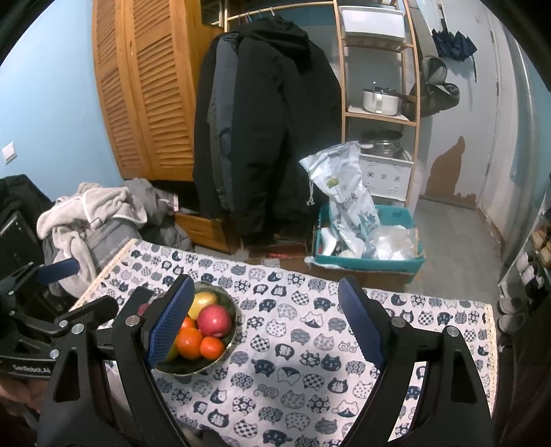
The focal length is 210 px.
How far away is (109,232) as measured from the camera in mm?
606

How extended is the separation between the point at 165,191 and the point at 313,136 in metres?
0.86

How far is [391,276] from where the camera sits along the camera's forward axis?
0.56 m

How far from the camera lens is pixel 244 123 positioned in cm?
57.3

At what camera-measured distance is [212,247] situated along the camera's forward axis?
1.11 meters

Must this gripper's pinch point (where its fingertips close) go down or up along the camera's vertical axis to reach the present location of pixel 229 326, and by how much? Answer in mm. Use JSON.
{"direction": "down", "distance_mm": 168}

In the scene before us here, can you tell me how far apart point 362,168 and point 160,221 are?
93.1 cm

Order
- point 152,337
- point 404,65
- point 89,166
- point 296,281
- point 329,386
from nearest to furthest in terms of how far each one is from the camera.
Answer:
point 152,337
point 329,386
point 296,281
point 404,65
point 89,166

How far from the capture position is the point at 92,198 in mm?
597

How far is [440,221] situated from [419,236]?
0.30m

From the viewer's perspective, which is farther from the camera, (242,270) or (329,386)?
(242,270)

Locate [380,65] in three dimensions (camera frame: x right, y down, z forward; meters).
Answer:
(0.530, -0.731, 0.680)

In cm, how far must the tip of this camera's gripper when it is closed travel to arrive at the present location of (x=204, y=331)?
32.7

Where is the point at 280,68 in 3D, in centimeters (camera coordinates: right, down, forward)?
(4.4, -47.4, 53.0)

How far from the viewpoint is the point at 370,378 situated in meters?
0.29

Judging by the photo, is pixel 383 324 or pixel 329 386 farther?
pixel 329 386

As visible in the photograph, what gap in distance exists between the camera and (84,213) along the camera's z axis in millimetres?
547

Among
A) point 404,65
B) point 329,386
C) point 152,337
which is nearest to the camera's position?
point 152,337

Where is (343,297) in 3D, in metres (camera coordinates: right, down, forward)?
(0.042, 0.041, 0.105)

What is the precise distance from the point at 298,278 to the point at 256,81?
0.56 m

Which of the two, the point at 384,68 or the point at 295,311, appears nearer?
the point at 295,311

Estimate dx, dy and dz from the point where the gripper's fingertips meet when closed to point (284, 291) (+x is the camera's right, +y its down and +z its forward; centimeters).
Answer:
(4.0, 11.8, 33.3)

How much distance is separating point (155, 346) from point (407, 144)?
44.09 inches

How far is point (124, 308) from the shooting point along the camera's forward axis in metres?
0.46

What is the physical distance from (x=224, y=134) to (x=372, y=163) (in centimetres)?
52.7

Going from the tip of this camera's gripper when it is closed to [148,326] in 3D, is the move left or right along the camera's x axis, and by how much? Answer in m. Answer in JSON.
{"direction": "left", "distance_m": 0.048}

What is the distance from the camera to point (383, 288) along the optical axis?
0.59m
